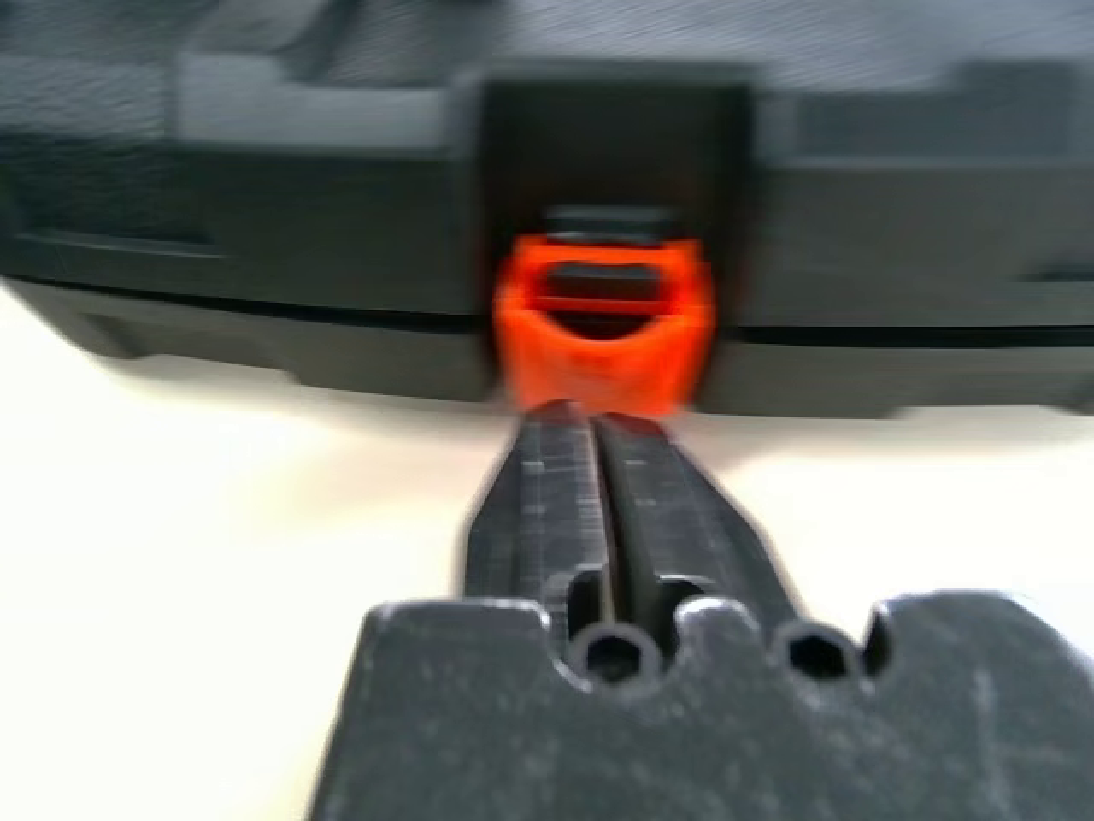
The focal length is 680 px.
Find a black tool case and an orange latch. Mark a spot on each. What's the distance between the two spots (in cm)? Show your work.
Black tool case: pixel (294, 187), depth ≈ 8.6 cm
Orange latch: pixel (640, 372), depth ≈ 9.3 cm
Gap in the image plane ≈ 5.1 cm
Depth gap = 9.3 - 8.6 = 0.7 cm
Straight-line distance = √(gap in the image plane² + depth gap²) = √(5.1² + 0.7²) = 5.1 cm
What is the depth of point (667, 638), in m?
0.061
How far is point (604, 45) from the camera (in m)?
0.082
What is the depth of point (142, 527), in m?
0.121
